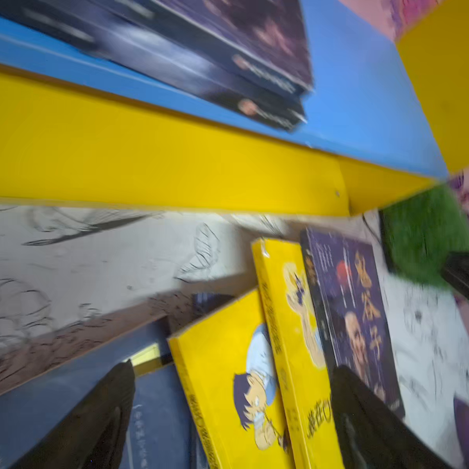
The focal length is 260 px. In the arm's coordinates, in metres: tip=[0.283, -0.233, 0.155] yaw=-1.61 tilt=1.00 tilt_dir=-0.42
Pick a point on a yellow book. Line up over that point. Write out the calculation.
Yellow book: pixel (221, 349)
Where the gripper would land: (143, 371)
Gap right in the picture: about 0.054 m
Gap up in the picture: about 0.014 m
Picture right, in the arm's axes = (cos(yaw), sin(yaw)) = (cos(-1.61), sin(-1.61)) = (-0.039, -0.999)
Picture up, in the arm's axes = (-sin(yaw), cos(yaw)) = (0.999, -0.039)
Move = gap right * picture right + gap up * picture up = 0.054 * (-0.039, -0.999) + 0.014 * (0.999, -0.039) = (0.012, -0.054) m
New position = tip + move = (0.283, -0.233) + (0.012, -0.054) = (0.295, -0.287) m
Distance to move = sqrt(0.012^2 + (-0.054)^2) = 0.055 m
Lined up already (within 0.02 m)? 0.055 >= 0.02, so no
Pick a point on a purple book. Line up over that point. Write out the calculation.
Purple book: pixel (341, 264)
Where the gripper would land: (143, 371)
Gap right in the picture: about 0.226 m
Gap up in the picture: about 0.107 m
Picture right, in the arm's axes = (cos(yaw), sin(yaw)) = (cos(-1.61), sin(-1.61)) = (-0.039, -0.999)
Picture up, in the arm's axes = (-sin(yaw), cos(yaw)) = (0.999, -0.039)
Move = gap right * picture right + gap up * picture up = 0.226 * (-0.039, -0.999) + 0.107 * (0.999, -0.039) = (0.098, -0.230) m
New position = tip + move = (0.283, -0.233) + (0.098, -0.230) = (0.381, -0.463) m
Distance to move = sqrt(0.098^2 + (-0.230)^2) = 0.250 m
Lined up already (within 0.02 m)? 0.250 >= 0.02, so no
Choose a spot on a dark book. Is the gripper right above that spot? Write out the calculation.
Dark book: pixel (77, 22)
Where the gripper would land: (143, 371)
Gap right in the picture: about -0.072 m
Gap up in the picture: about 0.113 m
Picture right, in the arm's axes = (cos(yaw), sin(yaw)) = (cos(-1.61), sin(-1.61)) = (-0.039, -0.999)
Picture up, in the arm's axes = (-sin(yaw), cos(yaw)) = (0.999, -0.039)
Move = gap right * picture right + gap up * picture up = -0.072 * (-0.039, -0.999) + 0.113 * (0.999, -0.039) = (0.116, 0.068) m
New position = tip + move = (0.283, -0.233) + (0.116, 0.068) = (0.399, -0.165) m
Distance to move = sqrt(0.116^2 + 0.068^2) = 0.134 m
Lined up (within 0.02 m)? 0.134 >= 0.02, so no
